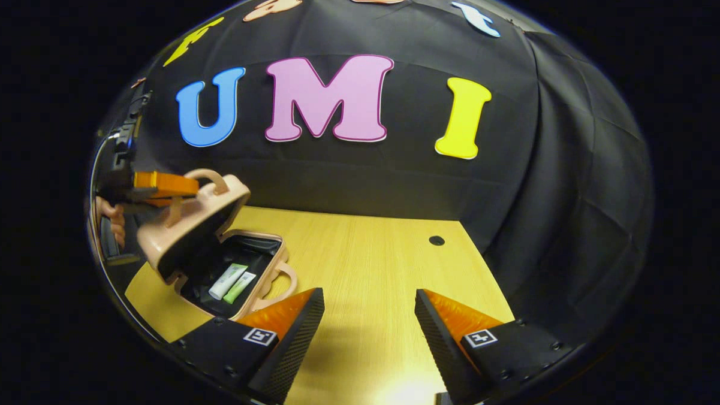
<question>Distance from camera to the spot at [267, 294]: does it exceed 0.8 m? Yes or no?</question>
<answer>no</answer>
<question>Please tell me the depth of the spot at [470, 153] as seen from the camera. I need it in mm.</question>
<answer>I'd say 533 mm.</answer>
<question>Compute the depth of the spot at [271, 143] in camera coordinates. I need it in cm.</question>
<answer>Around 52.3 cm.</answer>
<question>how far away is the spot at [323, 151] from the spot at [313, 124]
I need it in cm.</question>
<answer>Estimated: 9.8 cm.</answer>
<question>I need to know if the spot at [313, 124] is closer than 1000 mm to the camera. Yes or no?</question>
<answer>yes</answer>
